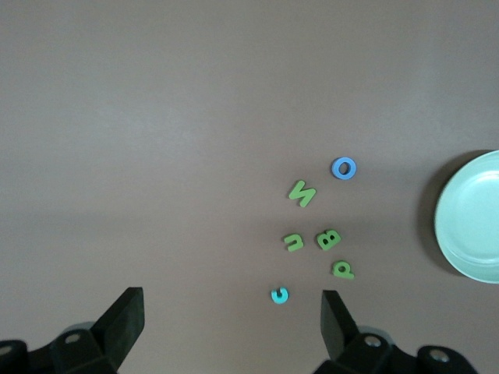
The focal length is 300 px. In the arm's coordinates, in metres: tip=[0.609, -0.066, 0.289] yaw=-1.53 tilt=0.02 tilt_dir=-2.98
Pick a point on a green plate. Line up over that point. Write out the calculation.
Green plate: at (466, 213)
Where the gripper would land: (245, 211)
Error right in the image ~ 0.335 m
Error up in the image ~ -0.009 m
Image right, in the arm's axes = (cos(yaw), sin(yaw)) = (cos(-1.53), sin(-1.53)) = (0.041, -0.999)
Image up, in the arm's axes = (-sin(yaw), cos(yaw)) = (0.999, 0.041)
Move = error right * image right + error up * image up = 0.335 * (0.041, -0.999) + (-0.009) * (0.999, 0.041) = (0.005, -0.335) m
Goal = tip + move = (0.609, -0.066) + (0.005, -0.335) = (0.614, -0.401) m
Distance to move = sqrt(0.005**2 + (-0.335)**2) = 0.335 m
Lined up before the move (within 0.02 m)? 0.335 >= 0.02, so no
